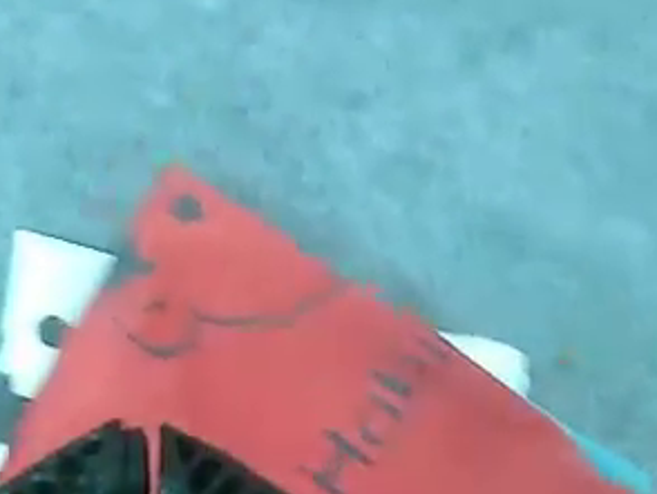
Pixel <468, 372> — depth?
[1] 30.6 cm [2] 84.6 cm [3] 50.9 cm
1
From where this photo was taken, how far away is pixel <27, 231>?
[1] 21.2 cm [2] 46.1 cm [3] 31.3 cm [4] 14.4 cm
3
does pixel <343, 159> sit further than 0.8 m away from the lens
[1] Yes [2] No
2
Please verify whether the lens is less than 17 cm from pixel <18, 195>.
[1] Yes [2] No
2
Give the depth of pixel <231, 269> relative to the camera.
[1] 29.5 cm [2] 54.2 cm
1
